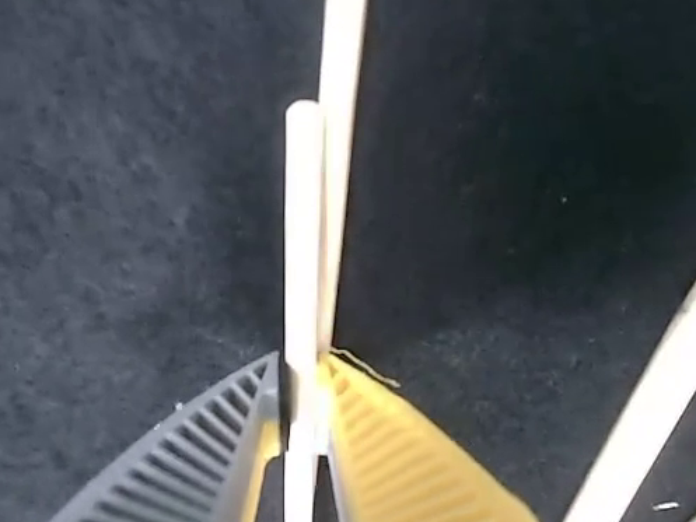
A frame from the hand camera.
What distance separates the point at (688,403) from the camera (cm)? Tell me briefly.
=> Measured from the camera, the point at (688,403) is 14 centimeters away.
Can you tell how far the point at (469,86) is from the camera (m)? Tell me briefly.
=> Along the camera's viewing axis, the point at (469,86) is 0.10 meters out.
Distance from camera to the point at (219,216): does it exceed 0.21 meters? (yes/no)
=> no
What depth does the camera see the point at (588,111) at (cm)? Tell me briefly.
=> The z-distance from the camera to the point at (588,111) is 11 centimeters.
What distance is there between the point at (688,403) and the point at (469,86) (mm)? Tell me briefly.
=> The distance of the point at (688,403) from the point at (469,86) is about 85 millimeters.
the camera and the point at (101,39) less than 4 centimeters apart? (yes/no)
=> no
